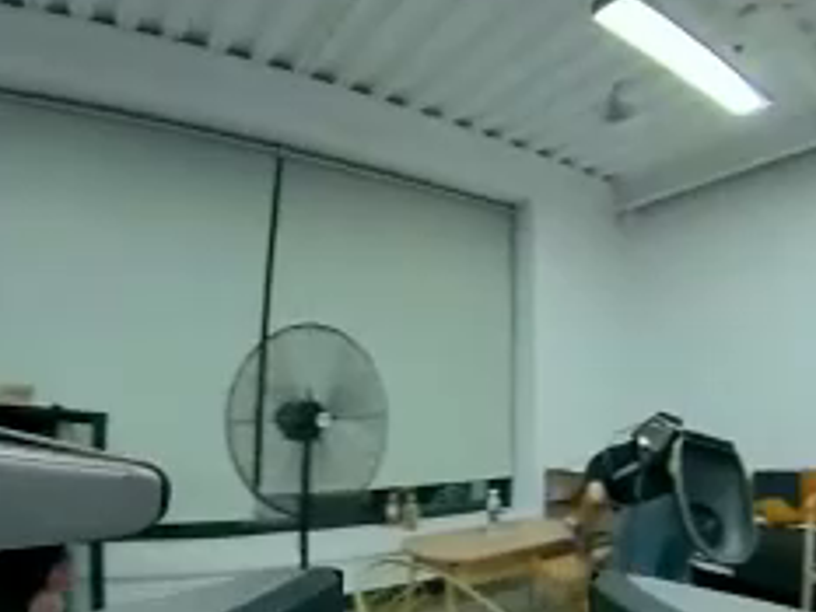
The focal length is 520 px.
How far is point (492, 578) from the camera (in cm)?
214.7
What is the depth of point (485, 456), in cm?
336.5
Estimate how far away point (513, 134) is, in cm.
333.0
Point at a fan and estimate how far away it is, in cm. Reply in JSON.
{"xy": [306, 410], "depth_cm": 206.7}
